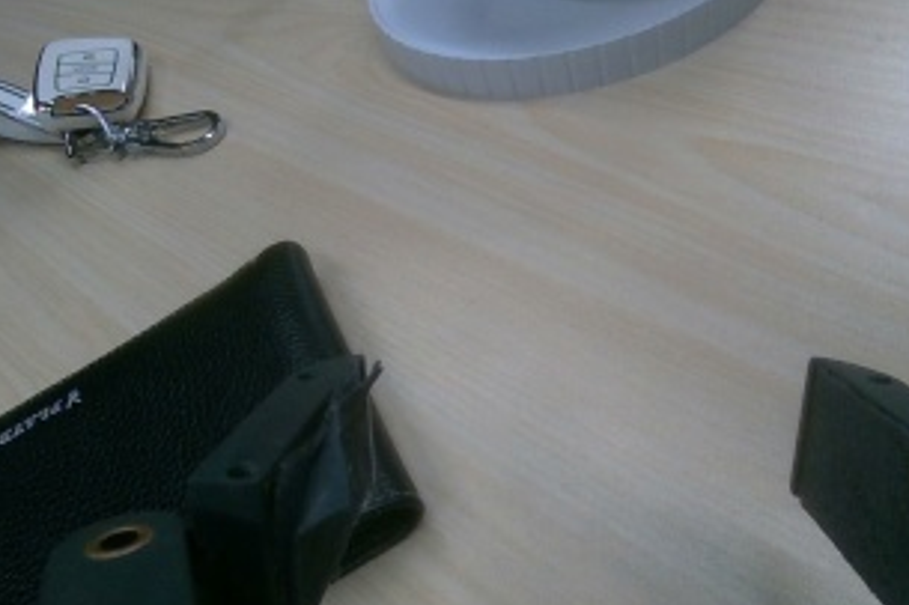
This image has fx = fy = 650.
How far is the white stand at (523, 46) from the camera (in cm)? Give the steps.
Real size ~ 11.8 cm
Edge pixels: (385, 46), (698, 46)
Size in pixels = 698 - 385 = 313 px
Distance = focal length * real size / size in pixels = 650 * 11.8 / 313 = 24.5 cm
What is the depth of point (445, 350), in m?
0.174
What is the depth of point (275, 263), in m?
0.186
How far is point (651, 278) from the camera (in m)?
0.171
